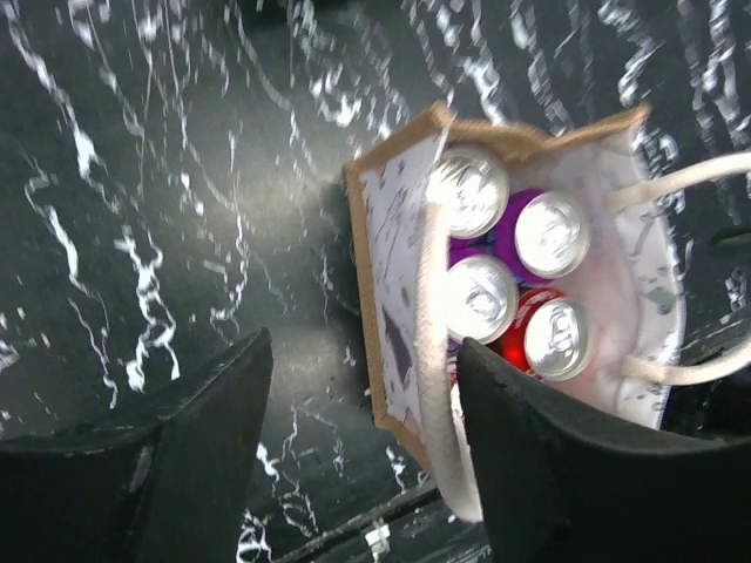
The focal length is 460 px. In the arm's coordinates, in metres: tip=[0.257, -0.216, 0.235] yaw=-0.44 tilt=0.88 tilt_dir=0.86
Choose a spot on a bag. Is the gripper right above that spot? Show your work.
Bag: pixel (627, 282)
Spot straight below the gripper: (281, 300)
Gap right in the image ≈ 0.210 m
Gap up in the image ≈ 0.016 m
Image right, in the arm's axes = (cos(yaw), sin(yaw)) = (cos(-0.44), sin(-0.44)) = (0.905, -0.426)
Image up, in the arm's axes = (-sin(yaw), cos(yaw)) = (0.426, 0.905)
Move = gap right · image right + gap up · image up = 0.210 · (0.905, -0.426) + 0.016 · (0.426, 0.905) = (0.197, -0.075) m
New position = tip + move = (0.257, -0.216) + (0.197, -0.075) = (0.454, -0.291) m
Distance to move = √(0.197² + (-0.075)²) = 0.211 m
Lined up (within 0.02 m)? 0.211 ≥ 0.02, so no
